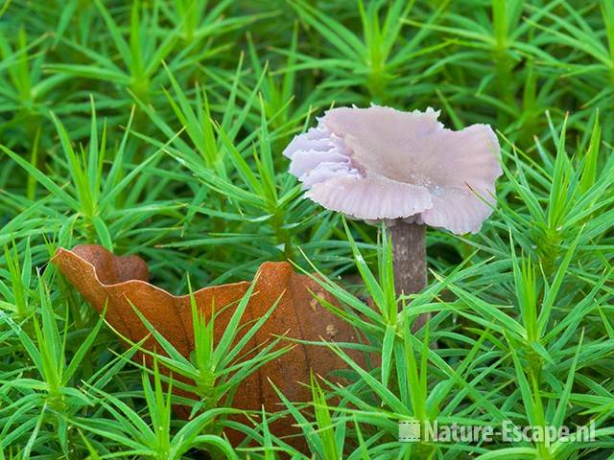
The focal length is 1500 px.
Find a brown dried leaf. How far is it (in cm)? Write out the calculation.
Location: (178, 331)
Opposite edges: (52, 259), (345, 365)
Size in pixels = √((345 - 52)² + (365 - 259)²) = 312 px
Real size ≈ 5.6 cm
Distance = focal length × real size / size in pixels = 1500 × 5.6 / 312 = 26.9 cm
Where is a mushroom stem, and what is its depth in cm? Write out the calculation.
Location: (409, 260)
Opposite edges: (405, 221), (416, 329)
Size in pixels = √((416 - 405)² + (329 - 221)²) = 109 px
Real size ≈ 2.0 cm
Distance = focal length × real size / size in pixels = 1500 × 2.0 / 109 = 27.5 cm
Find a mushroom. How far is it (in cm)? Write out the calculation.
Location: (399, 176)
Opposite edges: (290, 144), (491, 205)
Size in pixels = √((491 - 290)² + (205 - 144)²) = 210 px
Real size ≈ 3.9 cm
Distance = focal length × real size / size in pixels = 1500 × 3.9 / 210 = 27.9 cm
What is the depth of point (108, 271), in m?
0.28
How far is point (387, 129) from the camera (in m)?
0.28
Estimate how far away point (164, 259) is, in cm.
31.1
